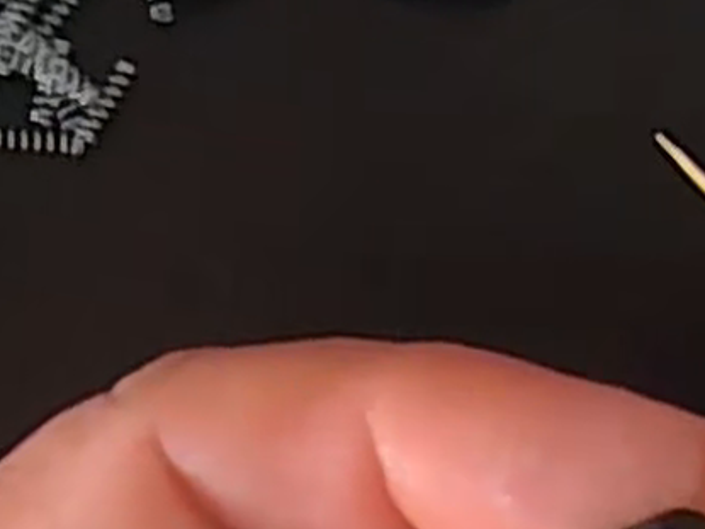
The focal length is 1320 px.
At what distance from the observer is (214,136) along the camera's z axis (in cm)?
17.0

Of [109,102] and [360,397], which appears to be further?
[109,102]

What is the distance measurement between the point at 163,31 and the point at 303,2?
1.8 centimetres

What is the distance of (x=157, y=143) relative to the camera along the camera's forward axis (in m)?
0.17

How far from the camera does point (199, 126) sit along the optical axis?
170 millimetres

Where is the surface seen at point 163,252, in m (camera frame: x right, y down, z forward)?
(-0.024, -0.001, 0.170)

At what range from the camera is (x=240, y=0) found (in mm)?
170

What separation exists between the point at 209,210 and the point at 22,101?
0.03 m

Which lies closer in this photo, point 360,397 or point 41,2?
point 360,397

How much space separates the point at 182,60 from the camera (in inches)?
6.66

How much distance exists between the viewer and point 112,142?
16.8 cm

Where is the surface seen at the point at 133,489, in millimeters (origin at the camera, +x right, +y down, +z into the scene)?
(-15, 16, 93)

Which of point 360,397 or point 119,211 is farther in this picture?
point 119,211

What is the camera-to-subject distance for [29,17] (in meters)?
0.17

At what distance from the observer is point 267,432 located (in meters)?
0.09

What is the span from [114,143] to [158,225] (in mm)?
11

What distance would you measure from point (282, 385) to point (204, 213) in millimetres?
80

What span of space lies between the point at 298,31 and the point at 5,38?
36 millimetres

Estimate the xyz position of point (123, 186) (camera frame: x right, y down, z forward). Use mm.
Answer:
(-29, -10, 169)

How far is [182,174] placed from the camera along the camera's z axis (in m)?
0.17
